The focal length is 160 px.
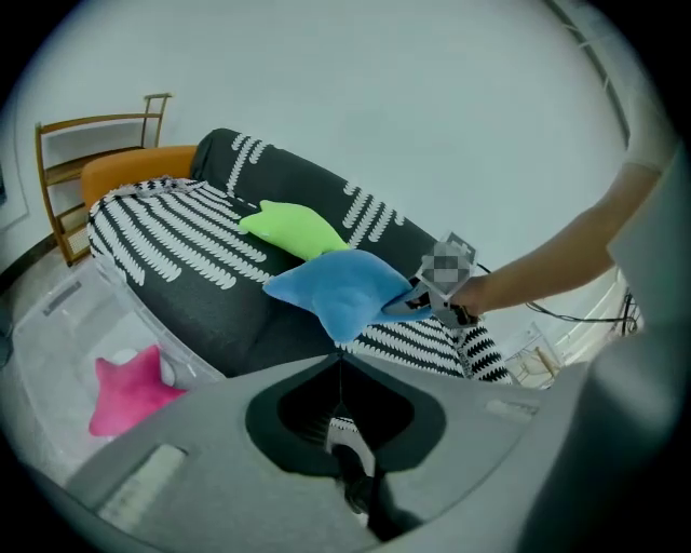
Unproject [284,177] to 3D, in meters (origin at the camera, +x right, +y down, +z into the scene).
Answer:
(-0.258, -0.430, 0.651)

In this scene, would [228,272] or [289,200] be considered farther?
[289,200]

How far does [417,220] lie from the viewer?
75.9 centimetres

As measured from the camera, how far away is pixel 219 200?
23.30 inches

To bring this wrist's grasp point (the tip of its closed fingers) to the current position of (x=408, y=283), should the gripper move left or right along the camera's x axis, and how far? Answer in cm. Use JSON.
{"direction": "right", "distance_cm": 13.0}

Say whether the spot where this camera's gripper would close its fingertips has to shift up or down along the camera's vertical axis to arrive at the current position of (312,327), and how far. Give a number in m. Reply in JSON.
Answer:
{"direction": "down", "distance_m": 0.080}

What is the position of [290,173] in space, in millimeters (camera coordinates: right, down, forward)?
(-227, -446, 646)

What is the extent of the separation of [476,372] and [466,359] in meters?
0.070

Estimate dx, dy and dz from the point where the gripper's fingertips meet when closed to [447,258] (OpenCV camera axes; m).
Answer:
(0.142, -0.075, 0.101)

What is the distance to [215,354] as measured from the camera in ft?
0.942

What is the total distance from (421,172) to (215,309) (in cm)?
90.3

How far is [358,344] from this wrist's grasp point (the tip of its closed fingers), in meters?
0.343

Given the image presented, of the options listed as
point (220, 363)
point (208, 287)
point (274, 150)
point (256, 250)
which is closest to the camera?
point (220, 363)

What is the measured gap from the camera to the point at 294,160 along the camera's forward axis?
0.634 meters

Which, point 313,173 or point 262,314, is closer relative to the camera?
point 262,314

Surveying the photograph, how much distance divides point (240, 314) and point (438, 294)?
398 mm

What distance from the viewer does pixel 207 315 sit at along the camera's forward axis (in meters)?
0.297

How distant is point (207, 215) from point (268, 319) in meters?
0.457

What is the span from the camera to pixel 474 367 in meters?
0.494

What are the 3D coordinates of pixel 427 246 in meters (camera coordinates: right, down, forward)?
(0.420, -0.135, 0.758)

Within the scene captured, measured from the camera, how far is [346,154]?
0.643 meters

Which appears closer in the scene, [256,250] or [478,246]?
[256,250]

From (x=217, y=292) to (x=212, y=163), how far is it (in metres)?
0.740

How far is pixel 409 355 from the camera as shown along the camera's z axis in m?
0.476

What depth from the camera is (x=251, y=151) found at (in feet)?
1.973

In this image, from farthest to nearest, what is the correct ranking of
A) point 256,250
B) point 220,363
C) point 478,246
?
1. point 478,246
2. point 256,250
3. point 220,363

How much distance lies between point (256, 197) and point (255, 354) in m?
0.687
